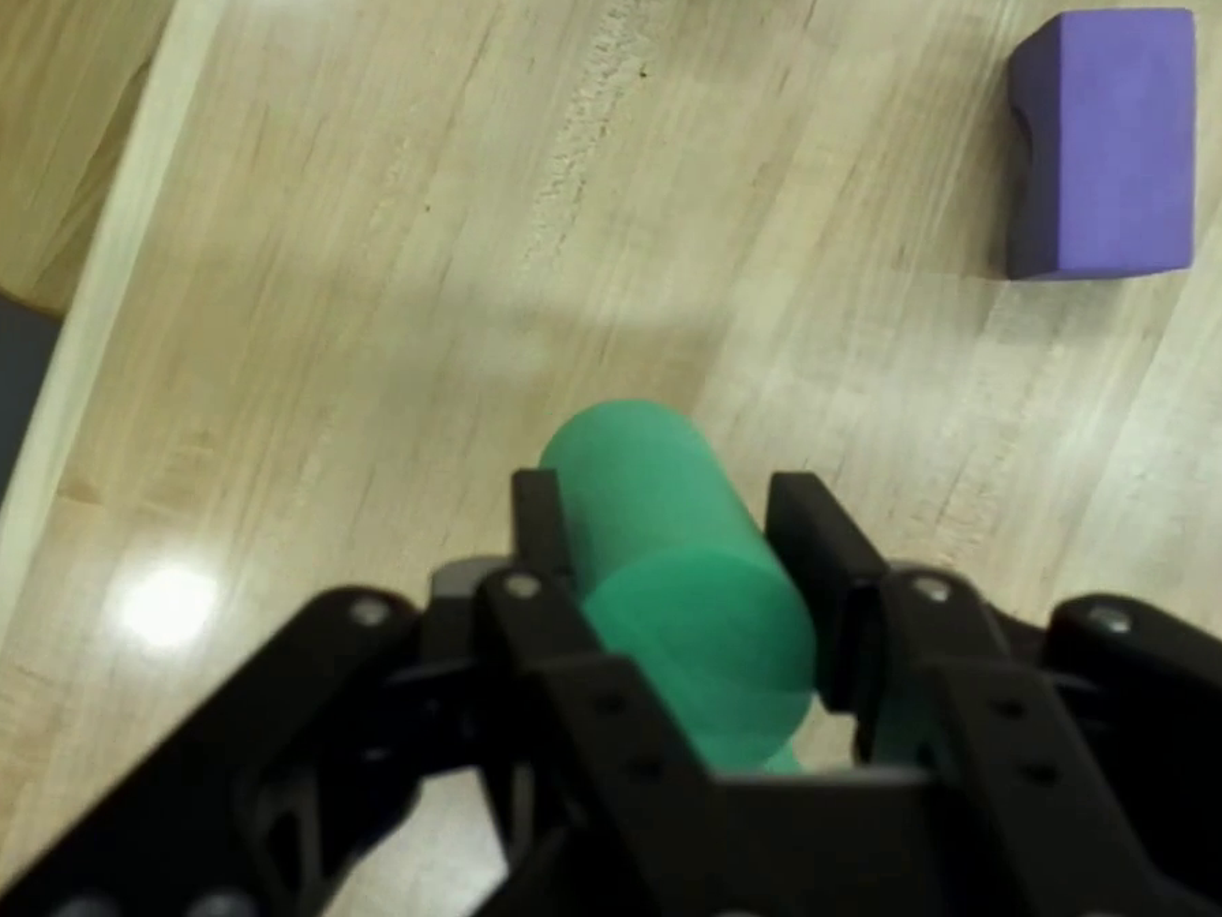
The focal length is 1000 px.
Query: Need the purple block's length. (Unit: millimetres)
Result: The object referred to as the purple block is roughly 79 mm long.
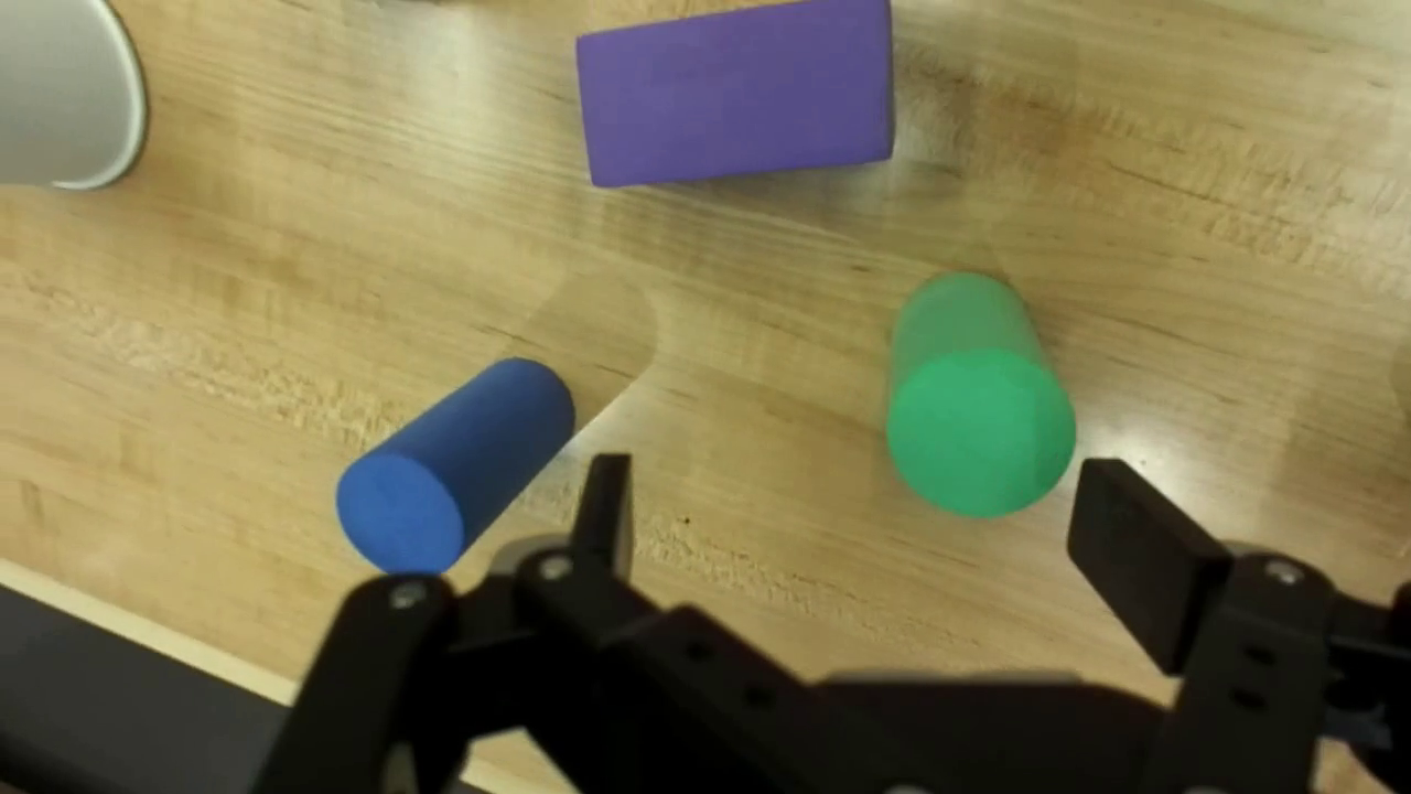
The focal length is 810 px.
Query: Need the blue cylinder at column 440, row 468's length. (Unit: millimetres)
Result: The object referred to as the blue cylinder at column 440, row 468 is roughly 85 mm long.
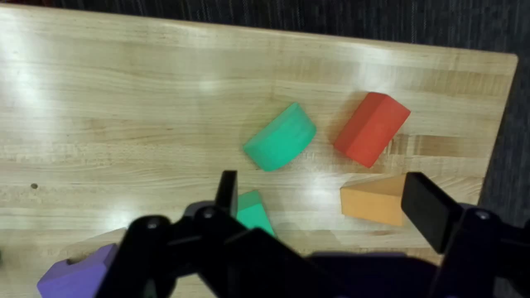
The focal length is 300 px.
Query: Need the red block's length. (Unit: millimetres)
Result: The object referred to as the red block is roughly 77 mm long.
